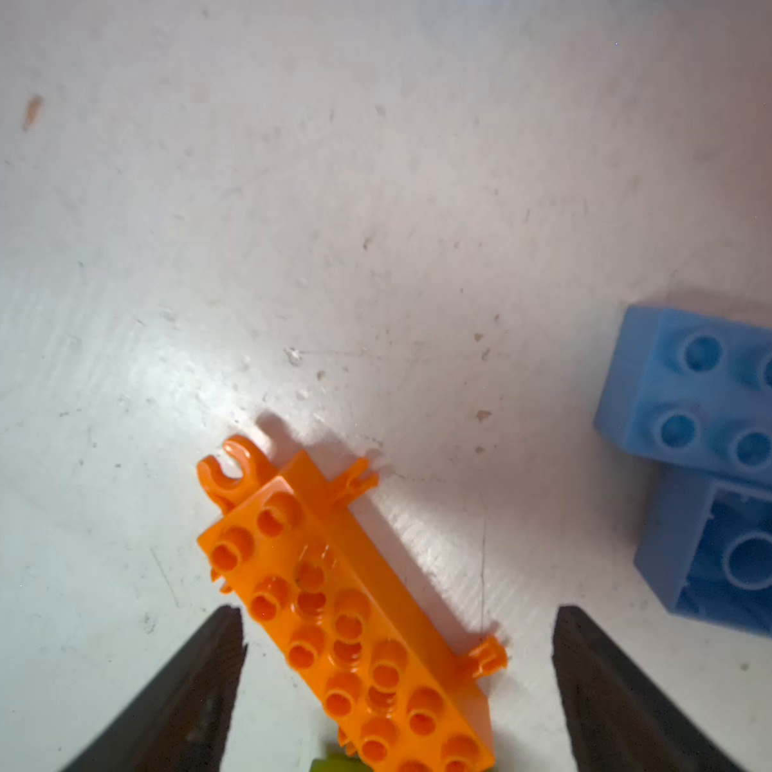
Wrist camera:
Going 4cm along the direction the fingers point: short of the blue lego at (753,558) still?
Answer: No.
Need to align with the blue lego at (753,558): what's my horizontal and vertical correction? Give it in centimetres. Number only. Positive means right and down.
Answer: (9, 0)
